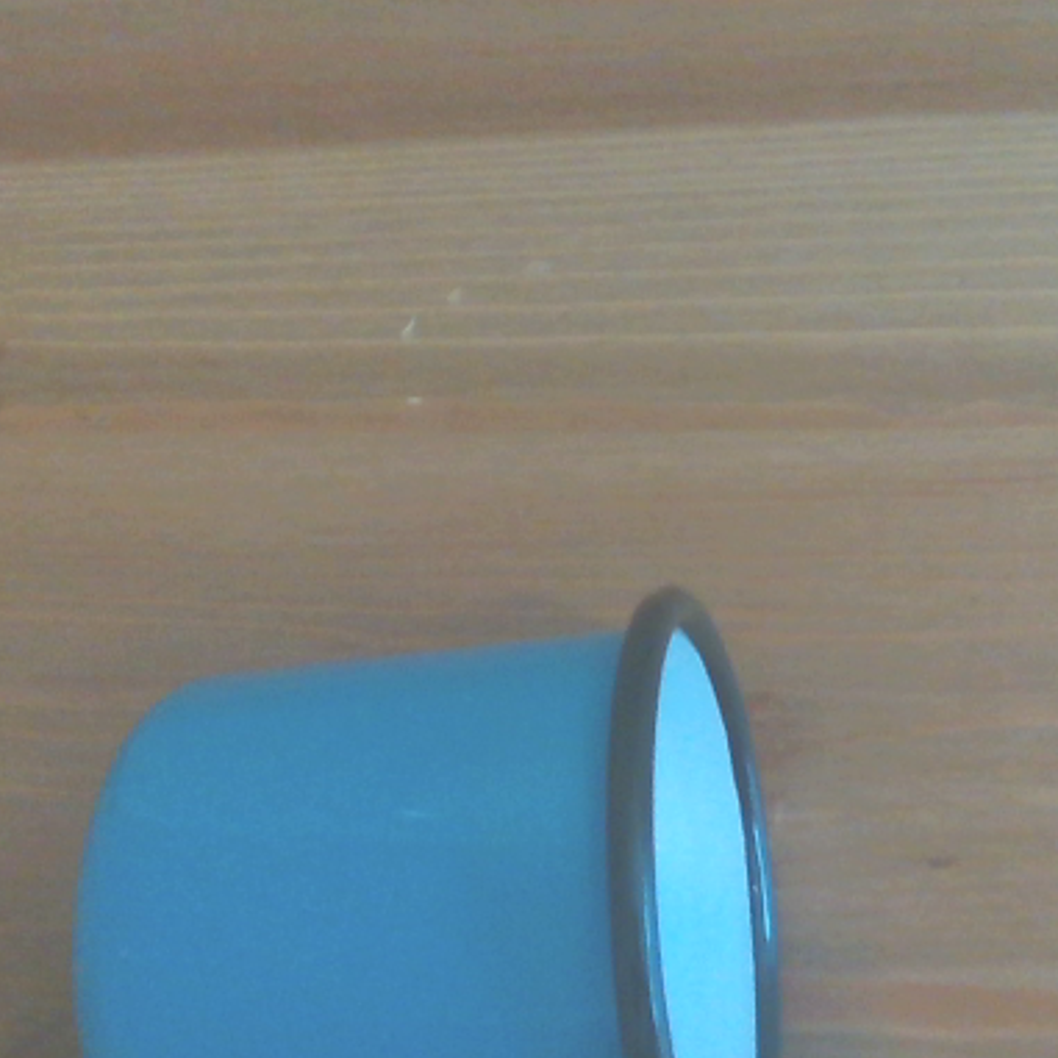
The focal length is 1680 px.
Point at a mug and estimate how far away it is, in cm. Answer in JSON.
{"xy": [390, 948], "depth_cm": 20.6}
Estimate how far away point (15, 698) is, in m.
0.311
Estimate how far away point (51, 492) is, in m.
0.319
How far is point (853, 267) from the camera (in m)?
0.299
